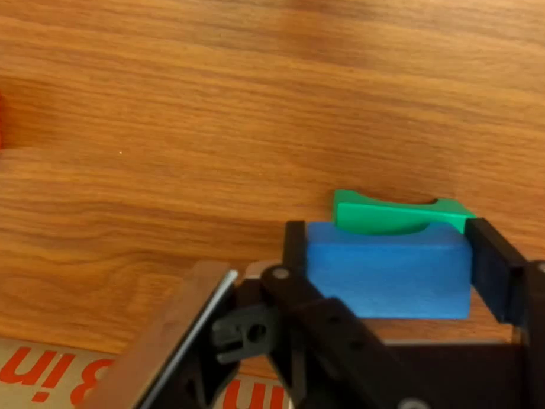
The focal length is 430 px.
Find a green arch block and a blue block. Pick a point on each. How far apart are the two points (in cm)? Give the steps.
Green arch block: at (364, 215), depth ≈ 18.8 cm
Blue block: at (399, 276), depth ≈ 15.7 cm
Gap in the image plane ≈ 2.3 cm
Depth gap = 18.8 − 15.7 = 3.1 cm
Distance = √(gap in the image plane² + depth gap²) = √(2.3² + 3.1²) = 3.9 cm
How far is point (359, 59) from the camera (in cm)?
21.0
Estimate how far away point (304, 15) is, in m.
0.205
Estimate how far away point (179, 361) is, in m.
0.087
